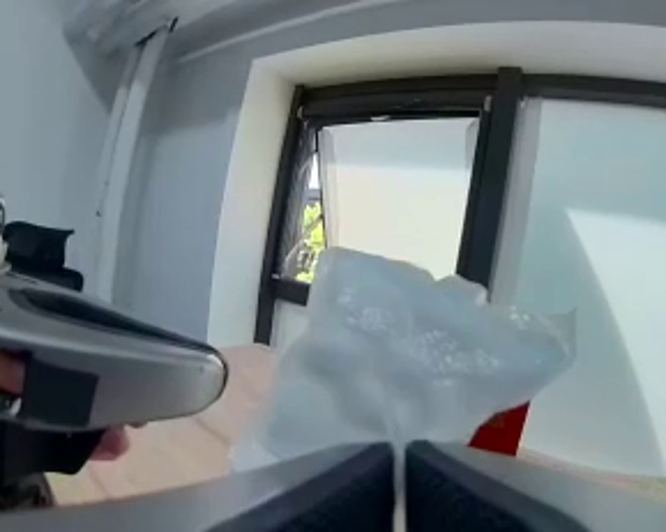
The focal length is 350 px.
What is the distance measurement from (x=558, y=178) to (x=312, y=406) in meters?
1.144

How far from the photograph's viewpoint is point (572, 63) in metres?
0.807

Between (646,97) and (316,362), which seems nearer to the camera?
(316,362)

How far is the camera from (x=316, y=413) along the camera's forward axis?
0.124 meters

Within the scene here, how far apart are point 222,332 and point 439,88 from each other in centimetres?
127.3

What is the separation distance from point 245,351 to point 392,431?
41.61 inches

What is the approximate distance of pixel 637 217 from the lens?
797mm

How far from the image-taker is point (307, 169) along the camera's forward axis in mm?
1593

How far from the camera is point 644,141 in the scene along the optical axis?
2.539ft

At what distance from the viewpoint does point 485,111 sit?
40.67 inches

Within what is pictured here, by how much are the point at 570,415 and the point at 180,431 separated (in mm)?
1090

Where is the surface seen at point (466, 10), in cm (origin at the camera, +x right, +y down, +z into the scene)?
(35.1, -73.1, 80.6)

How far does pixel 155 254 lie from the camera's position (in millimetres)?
1660

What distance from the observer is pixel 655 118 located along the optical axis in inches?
29.32

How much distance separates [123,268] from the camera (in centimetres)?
178.2

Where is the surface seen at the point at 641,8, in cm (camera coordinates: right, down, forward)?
(71.8, -64.9, 52.4)

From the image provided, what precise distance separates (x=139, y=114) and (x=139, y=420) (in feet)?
6.207

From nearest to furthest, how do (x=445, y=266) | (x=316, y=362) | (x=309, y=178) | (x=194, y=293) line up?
(x=316, y=362) → (x=445, y=266) → (x=194, y=293) → (x=309, y=178)

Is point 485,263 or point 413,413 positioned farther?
point 485,263

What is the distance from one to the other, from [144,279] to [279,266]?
75.9 centimetres

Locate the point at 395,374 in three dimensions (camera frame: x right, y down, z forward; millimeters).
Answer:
(20, 37, 113)

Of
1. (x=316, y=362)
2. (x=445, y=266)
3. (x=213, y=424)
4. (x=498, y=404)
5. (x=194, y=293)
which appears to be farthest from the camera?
(x=194, y=293)

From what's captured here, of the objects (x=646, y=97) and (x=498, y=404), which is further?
(x=646, y=97)
